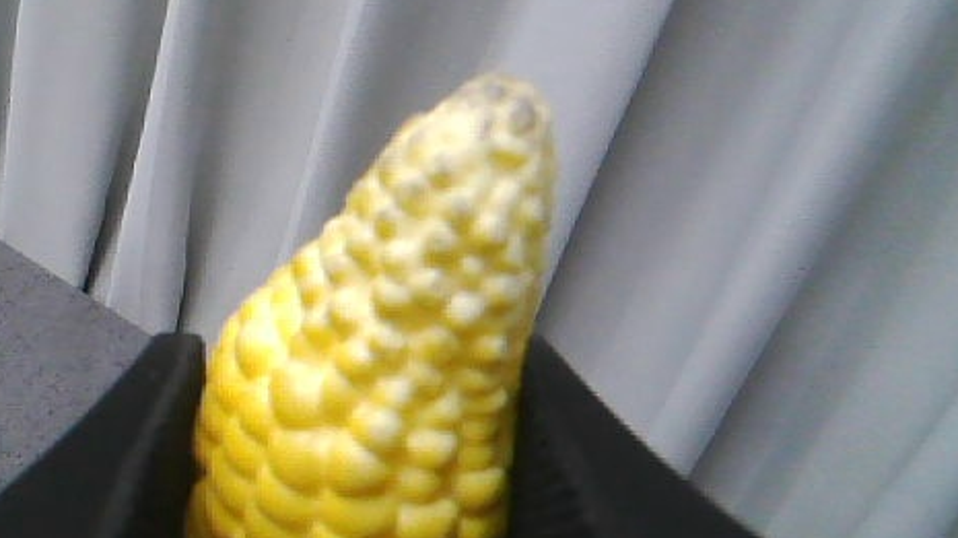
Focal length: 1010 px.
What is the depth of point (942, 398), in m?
0.533
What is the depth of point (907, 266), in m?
0.529
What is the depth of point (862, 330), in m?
0.552
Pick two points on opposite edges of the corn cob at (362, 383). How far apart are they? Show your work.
True size ≈ 3.1 cm
Edges: (210, 361), (513, 406)
Size in pixels = √((513 - 210)² + (406 - 361)²) = 306 px
